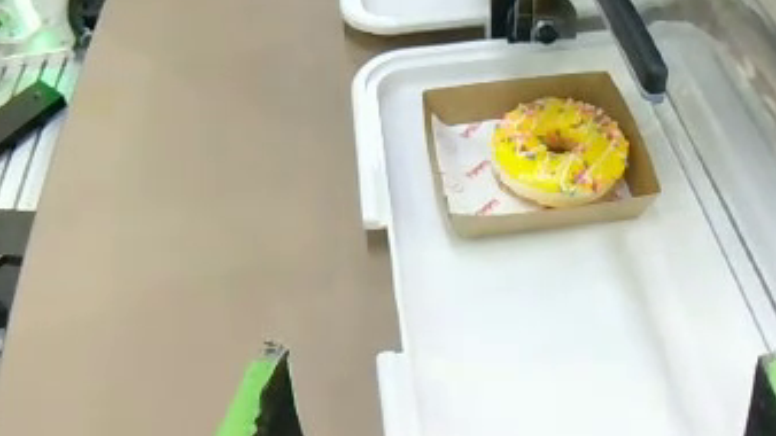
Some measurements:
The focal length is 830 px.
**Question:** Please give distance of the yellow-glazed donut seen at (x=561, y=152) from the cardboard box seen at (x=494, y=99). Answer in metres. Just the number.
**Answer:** 0.077

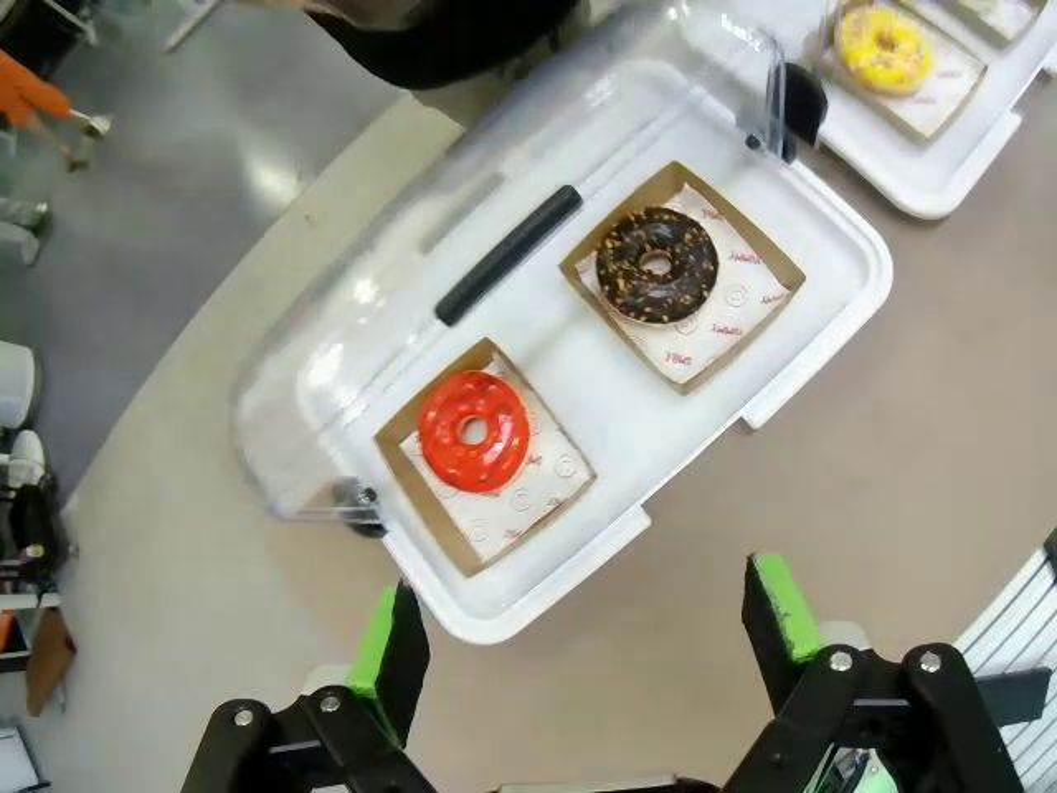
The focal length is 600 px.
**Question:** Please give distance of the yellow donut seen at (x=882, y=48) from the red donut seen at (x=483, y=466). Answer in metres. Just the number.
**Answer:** 0.504

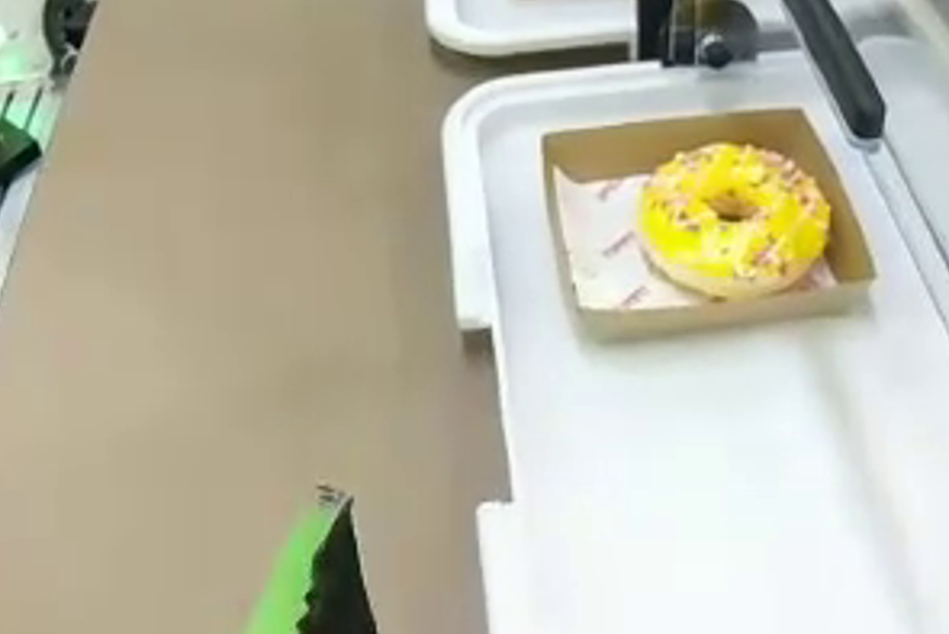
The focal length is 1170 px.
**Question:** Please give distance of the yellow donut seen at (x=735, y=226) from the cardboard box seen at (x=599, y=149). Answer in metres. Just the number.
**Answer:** 0.101

